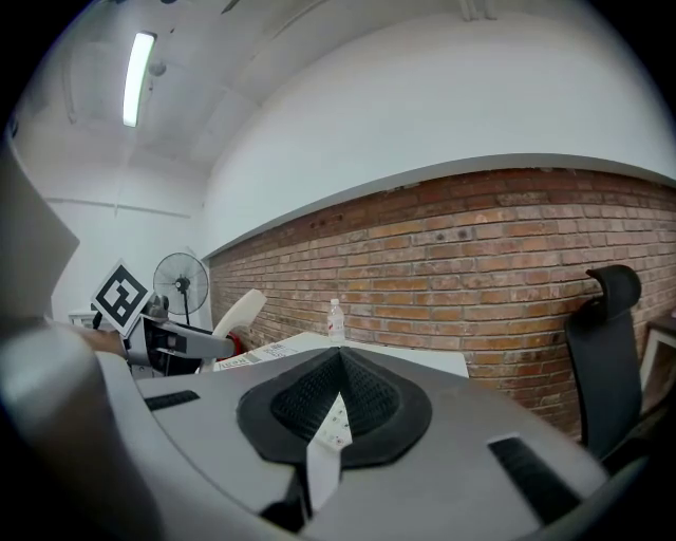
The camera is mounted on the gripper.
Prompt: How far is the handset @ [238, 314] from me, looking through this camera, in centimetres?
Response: 20.4 centimetres

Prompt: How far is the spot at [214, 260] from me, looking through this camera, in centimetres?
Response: 206.1 centimetres

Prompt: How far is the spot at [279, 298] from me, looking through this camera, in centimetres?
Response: 108.3 centimetres

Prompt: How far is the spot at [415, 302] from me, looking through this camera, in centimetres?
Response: 60.2 centimetres

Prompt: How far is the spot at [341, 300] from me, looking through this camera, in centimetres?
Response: 79.8 centimetres

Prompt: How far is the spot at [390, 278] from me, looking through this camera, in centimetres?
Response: 66.4 centimetres

